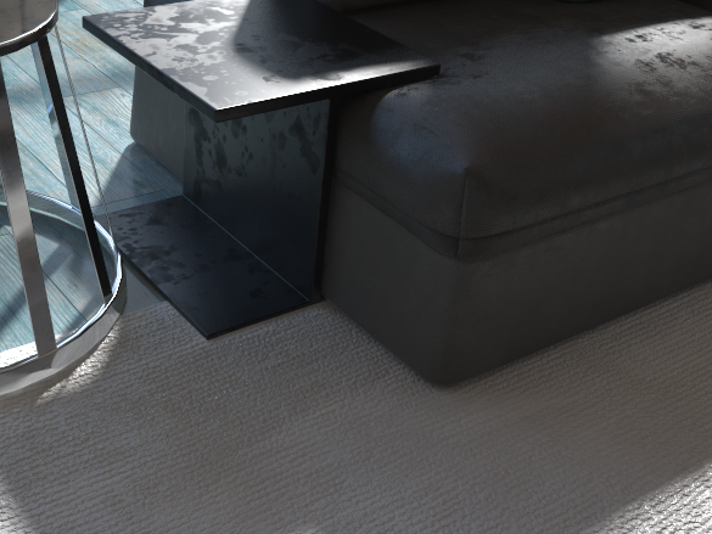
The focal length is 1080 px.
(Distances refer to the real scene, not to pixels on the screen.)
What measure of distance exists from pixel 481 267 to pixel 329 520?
16.3 inches

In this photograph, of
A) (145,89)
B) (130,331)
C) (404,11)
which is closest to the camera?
(130,331)

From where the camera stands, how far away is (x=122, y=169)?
2.13 meters

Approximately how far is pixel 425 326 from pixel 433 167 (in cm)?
24

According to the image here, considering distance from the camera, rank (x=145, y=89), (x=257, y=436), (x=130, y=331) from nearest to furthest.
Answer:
1. (x=257, y=436)
2. (x=130, y=331)
3. (x=145, y=89)

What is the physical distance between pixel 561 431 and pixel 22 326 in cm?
83

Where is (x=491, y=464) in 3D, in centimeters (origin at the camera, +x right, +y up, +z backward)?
(18, -27, -149)

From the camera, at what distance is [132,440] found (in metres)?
1.45

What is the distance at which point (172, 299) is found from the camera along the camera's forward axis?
1733mm

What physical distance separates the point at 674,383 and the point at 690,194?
0.32 m

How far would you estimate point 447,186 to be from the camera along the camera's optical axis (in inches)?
58.4

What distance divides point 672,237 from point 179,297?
2.67 ft

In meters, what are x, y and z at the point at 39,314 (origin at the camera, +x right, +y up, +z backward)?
(-0.45, -0.07, -1.51)

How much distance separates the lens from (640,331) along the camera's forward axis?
1807 mm

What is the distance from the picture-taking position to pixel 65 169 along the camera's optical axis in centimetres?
184

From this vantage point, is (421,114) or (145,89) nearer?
(421,114)

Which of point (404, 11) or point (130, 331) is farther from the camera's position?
point (404, 11)

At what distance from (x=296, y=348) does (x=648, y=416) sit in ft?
1.74

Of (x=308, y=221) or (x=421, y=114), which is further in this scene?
(x=308, y=221)

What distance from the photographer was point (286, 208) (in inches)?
69.0

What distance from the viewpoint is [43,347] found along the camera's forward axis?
1529 mm

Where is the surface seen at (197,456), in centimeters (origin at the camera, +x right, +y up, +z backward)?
(-21, -25, -144)

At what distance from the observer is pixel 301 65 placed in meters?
1.63
